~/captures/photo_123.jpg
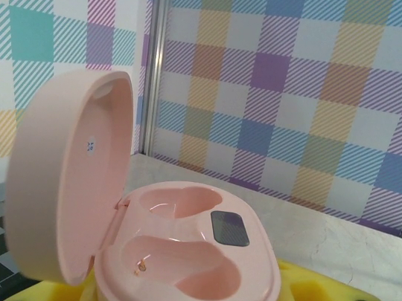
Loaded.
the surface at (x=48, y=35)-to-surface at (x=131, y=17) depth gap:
0.20 meters
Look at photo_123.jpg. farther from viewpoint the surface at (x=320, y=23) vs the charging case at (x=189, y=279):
the surface at (x=320, y=23)
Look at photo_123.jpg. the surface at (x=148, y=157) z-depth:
0.88 meters
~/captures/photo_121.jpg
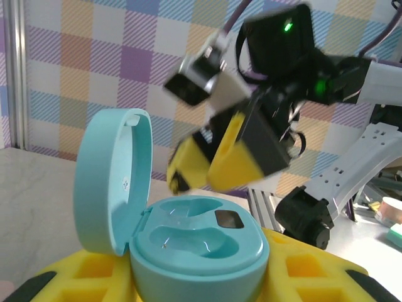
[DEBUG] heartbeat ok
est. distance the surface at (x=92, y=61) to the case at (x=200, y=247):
0.75 meters
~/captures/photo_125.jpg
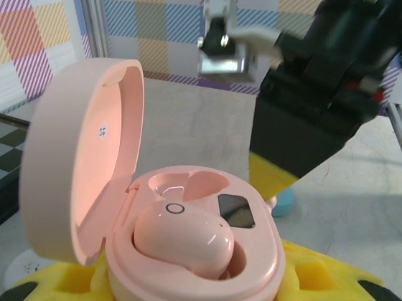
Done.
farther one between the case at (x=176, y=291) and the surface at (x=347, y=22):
the surface at (x=347, y=22)
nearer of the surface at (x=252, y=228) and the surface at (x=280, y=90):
the surface at (x=252, y=228)
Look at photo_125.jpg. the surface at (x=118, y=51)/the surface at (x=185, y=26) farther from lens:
the surface at (x=118, y=51)
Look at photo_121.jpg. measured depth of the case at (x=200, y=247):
0.07 meters
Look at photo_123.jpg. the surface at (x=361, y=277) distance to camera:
0.49 meters
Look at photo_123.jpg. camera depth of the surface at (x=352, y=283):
0.47 meters
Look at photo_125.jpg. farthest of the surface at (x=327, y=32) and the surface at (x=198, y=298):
the surface at (x=327, y=32)
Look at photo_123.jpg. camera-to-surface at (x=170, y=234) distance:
0.07 meters
